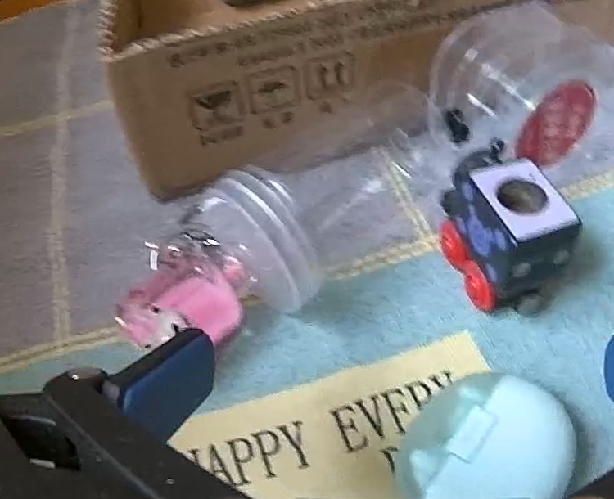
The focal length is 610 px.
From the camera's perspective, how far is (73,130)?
304 mm

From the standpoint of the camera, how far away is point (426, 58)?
244 mm

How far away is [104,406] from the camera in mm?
90

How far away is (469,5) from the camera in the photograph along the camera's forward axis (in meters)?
0.230

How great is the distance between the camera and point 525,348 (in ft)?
0.671

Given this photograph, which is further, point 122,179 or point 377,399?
point 122,179

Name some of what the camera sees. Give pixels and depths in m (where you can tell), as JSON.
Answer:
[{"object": "toy train", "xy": [512, 231], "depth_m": 0.177}, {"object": "clear plastic jar", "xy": [524, 101]}, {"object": "cardboard box", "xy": [336, 2], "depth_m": 0.213}]

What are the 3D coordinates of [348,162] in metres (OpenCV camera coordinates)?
(0.018, -0.039, 0.270)

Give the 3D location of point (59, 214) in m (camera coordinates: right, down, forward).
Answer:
(-0.115, -0.014, 0.266)

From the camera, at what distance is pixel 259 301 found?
22.8 centimetres

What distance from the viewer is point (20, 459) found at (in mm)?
75

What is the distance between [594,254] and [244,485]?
159 mm

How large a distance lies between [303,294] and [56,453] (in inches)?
4.76

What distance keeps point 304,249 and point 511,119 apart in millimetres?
91

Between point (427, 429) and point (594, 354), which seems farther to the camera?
point (594, 354)

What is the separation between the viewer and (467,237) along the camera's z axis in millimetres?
206

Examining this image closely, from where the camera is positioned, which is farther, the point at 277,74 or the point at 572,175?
the point at 572,175

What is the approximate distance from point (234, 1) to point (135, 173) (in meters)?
0.121
